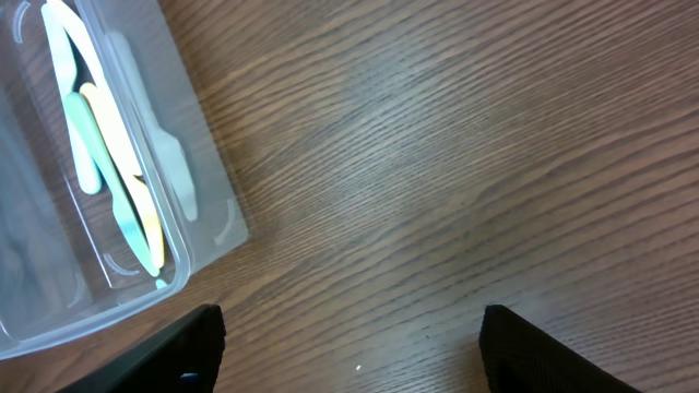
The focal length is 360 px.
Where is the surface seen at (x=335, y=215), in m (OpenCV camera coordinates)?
(-0.008, 0.016, 0.279)

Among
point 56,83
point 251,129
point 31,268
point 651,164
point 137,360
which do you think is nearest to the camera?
point 137,360

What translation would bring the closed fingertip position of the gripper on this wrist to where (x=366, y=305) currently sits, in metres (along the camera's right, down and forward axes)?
(0.016, 0.052, 0.185)

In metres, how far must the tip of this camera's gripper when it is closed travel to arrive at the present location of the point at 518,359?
0.042

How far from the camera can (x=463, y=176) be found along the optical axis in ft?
0.832

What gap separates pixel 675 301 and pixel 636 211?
6.4cm

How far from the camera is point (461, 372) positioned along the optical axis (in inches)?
10.52

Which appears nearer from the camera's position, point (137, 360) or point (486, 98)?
point (137, 360)

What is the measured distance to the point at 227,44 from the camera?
0.286m

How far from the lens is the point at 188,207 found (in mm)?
300

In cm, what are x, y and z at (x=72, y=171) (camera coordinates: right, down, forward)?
(-26.0, -2.2, 33.4)

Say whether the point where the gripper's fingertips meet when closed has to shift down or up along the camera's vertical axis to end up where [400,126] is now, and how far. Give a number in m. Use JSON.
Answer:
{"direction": "up", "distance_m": 0.085}

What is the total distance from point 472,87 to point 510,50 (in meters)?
0.034

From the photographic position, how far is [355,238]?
0.908 ft

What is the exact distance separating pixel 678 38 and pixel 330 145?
231mm

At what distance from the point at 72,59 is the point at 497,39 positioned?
0.352 m

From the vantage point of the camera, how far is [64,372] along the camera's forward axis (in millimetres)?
362

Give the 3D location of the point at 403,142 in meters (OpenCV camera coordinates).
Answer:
(0.042, -0.039, 0.261)

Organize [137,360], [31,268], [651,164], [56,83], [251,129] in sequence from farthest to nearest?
[31,268] > [56,83] > [251,129] > [651,164] > [137,360]

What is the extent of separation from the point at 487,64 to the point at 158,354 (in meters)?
0.251

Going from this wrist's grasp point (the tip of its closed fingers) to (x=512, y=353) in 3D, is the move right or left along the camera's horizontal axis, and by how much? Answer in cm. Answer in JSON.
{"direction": "right", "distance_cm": 3.6}

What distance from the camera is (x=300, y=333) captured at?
296 mm

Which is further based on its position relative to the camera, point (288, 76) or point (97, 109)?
point (97, 109)

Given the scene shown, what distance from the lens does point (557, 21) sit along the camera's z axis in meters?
0.230

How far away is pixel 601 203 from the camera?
23.5 centimetres

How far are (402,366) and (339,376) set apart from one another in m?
0.054
